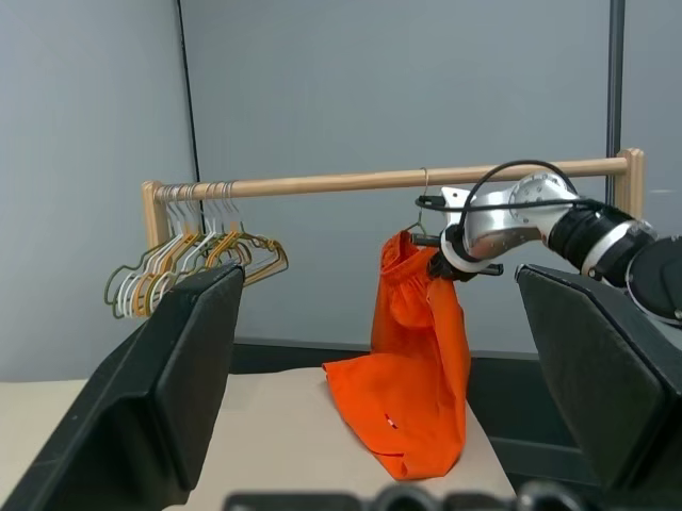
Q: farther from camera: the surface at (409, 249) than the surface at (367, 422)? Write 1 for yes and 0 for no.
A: 1
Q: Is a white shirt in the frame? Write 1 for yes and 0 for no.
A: 0
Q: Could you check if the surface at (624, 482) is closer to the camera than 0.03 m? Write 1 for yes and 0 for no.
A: 0
